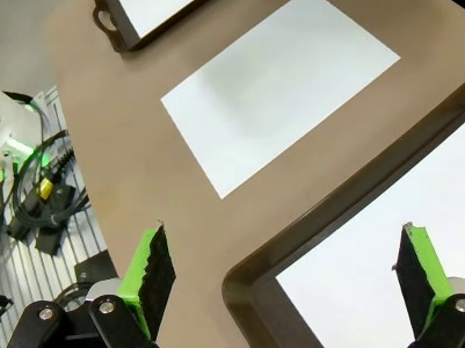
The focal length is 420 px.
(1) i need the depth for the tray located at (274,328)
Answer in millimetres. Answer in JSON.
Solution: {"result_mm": 408}
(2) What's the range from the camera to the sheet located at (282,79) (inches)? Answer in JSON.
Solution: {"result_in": 22.9}
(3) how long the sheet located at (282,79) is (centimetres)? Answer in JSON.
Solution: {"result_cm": 29.6}
